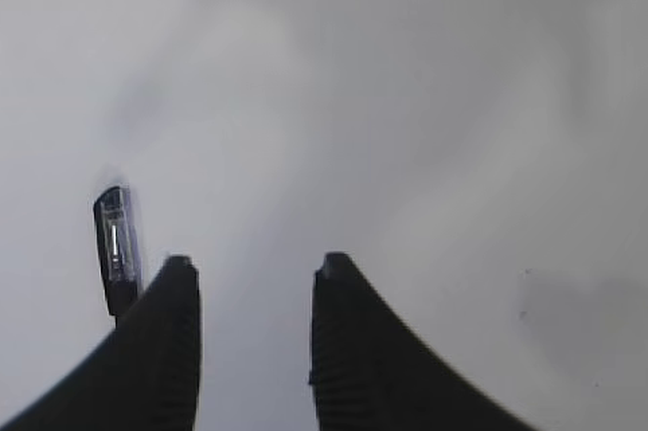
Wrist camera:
From the viewpoint of this photo, the pen near (118, 267) is 27 cm away.
The pen near (118, 267) is positioned to the gripper's left.
